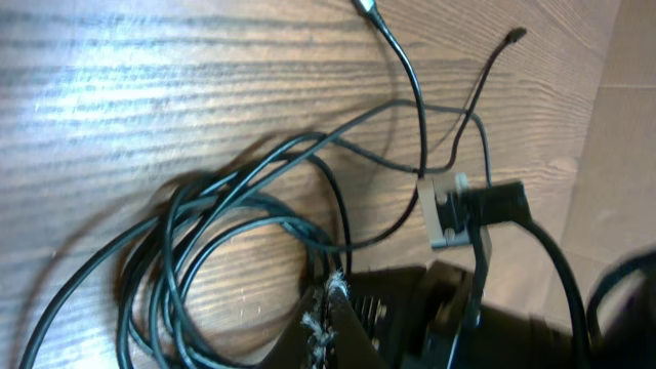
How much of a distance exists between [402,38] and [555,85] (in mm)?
400

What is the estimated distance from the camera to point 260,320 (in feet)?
0.71

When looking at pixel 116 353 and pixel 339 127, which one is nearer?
pixel 116 353

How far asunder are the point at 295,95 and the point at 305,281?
5.01 inches

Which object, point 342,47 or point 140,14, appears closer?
point 140,14

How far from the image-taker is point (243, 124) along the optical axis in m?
0.18

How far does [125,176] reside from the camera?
0.14 m

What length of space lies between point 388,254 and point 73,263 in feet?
0.75

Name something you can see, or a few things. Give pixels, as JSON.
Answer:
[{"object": "cables", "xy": [215, 236]}]

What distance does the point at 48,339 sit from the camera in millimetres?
139

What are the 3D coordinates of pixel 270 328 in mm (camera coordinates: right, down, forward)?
(-40, 96, 222)

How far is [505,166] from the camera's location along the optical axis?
0.45 meters

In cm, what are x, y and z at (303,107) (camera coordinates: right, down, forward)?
(-1.6, -4.7, 20.1)

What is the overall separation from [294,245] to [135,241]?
9.6cm

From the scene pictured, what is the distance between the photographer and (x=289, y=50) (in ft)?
0.61

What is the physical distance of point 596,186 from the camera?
73.7 centimetres

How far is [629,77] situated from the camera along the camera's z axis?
68.6 centimetres
